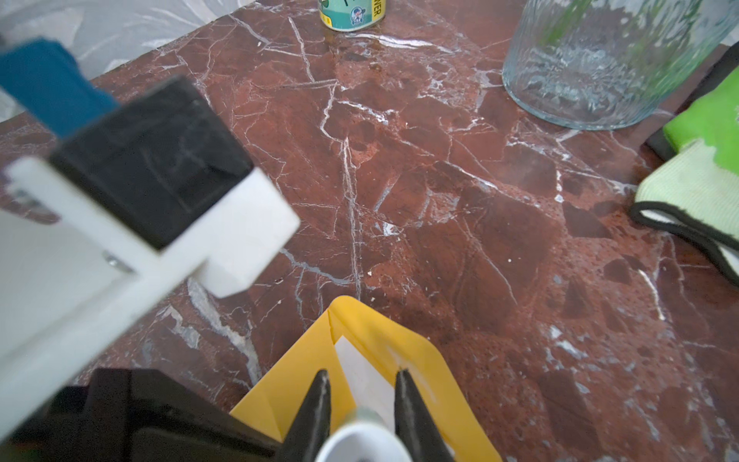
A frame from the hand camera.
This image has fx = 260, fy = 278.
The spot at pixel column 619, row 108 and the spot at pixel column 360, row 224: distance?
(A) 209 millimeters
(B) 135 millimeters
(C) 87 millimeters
(A) 209 millimeters

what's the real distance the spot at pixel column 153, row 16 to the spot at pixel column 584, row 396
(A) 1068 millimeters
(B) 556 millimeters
(B) 556 millimeters

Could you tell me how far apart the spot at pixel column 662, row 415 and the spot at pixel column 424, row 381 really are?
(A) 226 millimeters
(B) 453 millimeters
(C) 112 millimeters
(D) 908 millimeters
(C) 112 millimeters

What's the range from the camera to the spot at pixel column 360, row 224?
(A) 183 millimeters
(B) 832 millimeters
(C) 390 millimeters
(A) 183 millimeters

